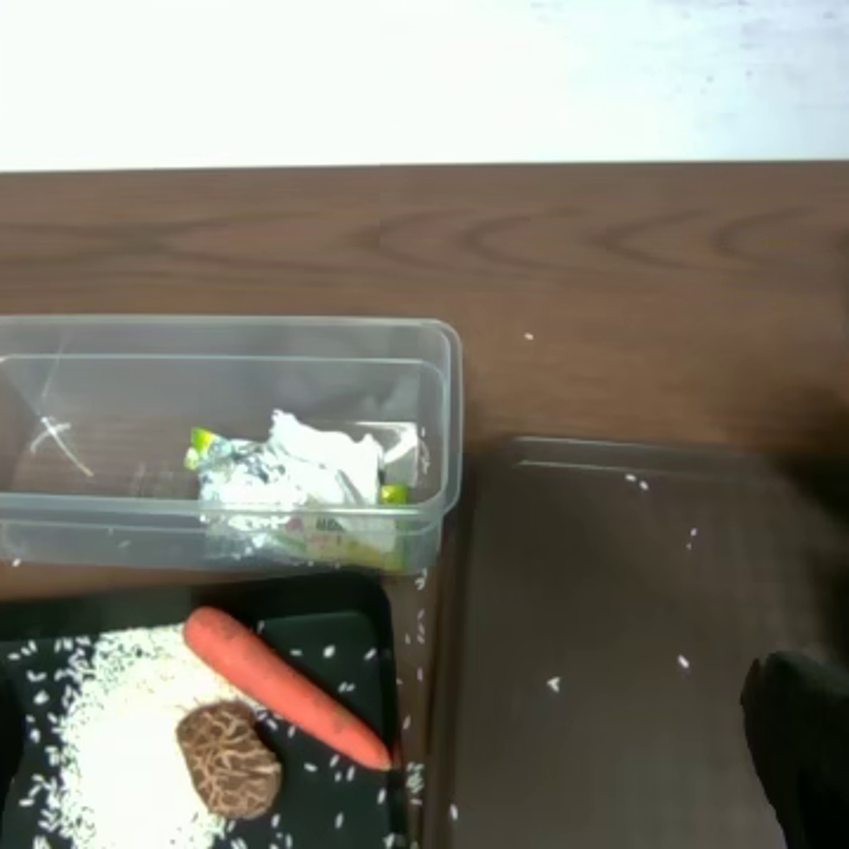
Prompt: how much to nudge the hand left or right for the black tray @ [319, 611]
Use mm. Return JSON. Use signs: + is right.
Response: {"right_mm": -39}

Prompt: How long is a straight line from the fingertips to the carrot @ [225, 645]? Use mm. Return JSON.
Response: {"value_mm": 349}

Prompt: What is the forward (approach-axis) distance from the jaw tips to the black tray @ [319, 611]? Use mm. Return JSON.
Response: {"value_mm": 290}

